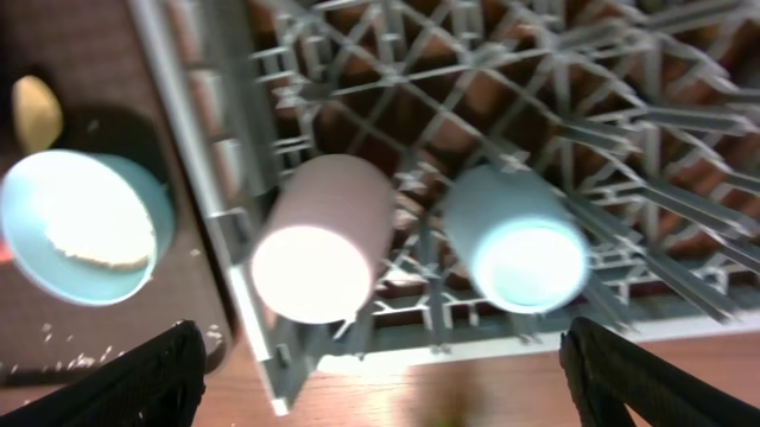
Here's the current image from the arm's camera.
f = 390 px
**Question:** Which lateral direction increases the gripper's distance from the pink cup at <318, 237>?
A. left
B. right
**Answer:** B

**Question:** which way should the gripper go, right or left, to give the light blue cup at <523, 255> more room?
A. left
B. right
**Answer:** A

